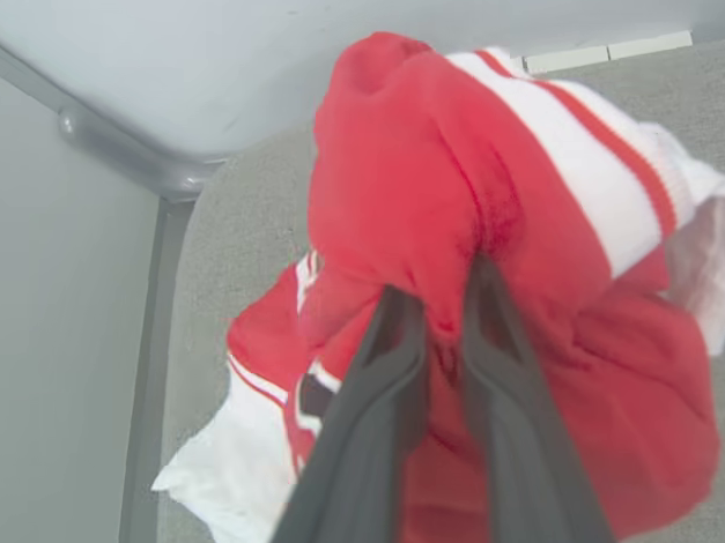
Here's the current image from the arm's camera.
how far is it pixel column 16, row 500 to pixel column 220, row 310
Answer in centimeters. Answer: Around 32.3 centimeters.
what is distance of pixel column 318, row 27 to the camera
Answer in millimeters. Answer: Around 552 millimeters.
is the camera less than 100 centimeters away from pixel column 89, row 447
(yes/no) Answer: Yes
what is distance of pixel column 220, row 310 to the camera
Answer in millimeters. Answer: Its depth is about 390 millimeters.
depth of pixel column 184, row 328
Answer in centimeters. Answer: I'd estimate 39.9 centimeters.
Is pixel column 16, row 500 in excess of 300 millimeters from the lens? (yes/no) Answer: Yes
